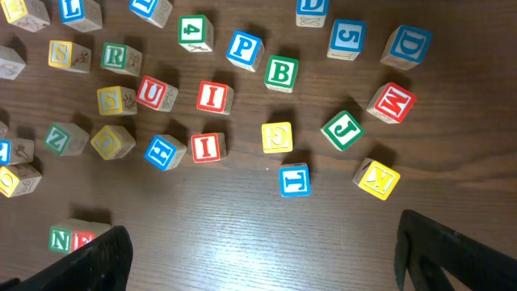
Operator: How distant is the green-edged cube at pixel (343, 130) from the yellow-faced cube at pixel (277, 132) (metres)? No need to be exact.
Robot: Best guess: 0.07 m.
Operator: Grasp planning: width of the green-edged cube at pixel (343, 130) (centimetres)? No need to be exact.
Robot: Close to 3 cm.
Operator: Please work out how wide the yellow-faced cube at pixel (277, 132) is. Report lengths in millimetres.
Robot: 30 mm, roughly.
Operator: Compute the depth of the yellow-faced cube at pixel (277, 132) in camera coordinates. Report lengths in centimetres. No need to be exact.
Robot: I'd say 27 cm.
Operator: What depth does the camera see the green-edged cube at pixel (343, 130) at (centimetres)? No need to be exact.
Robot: Depth: 26 cm.
